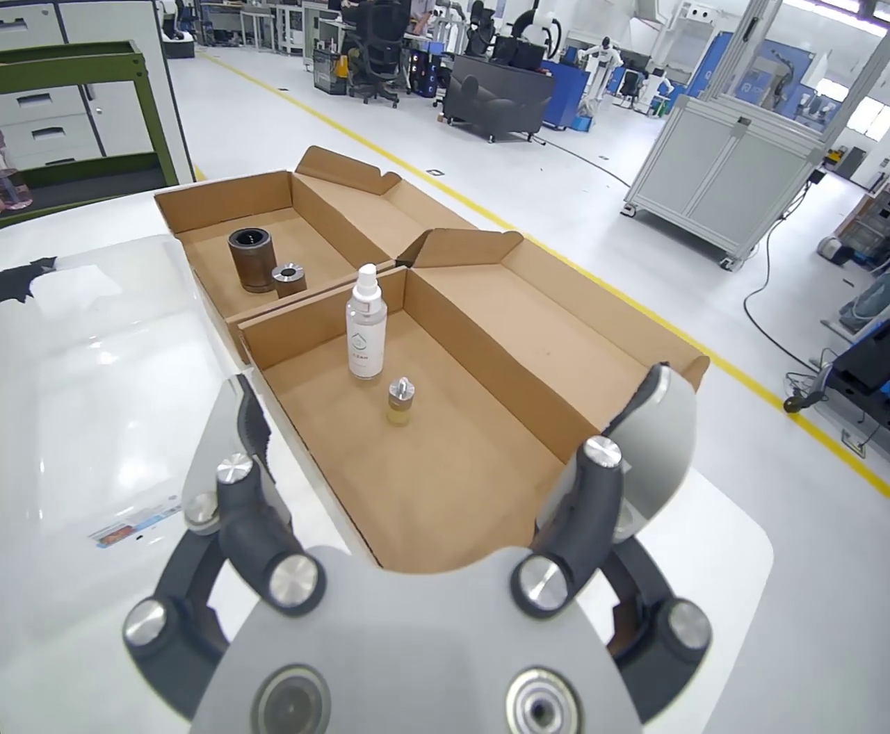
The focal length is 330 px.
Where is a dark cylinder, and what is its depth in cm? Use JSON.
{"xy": [252, 251], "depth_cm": 40.1}
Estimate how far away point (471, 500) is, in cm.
30.9
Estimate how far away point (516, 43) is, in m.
2.775
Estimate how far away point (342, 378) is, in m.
0.377
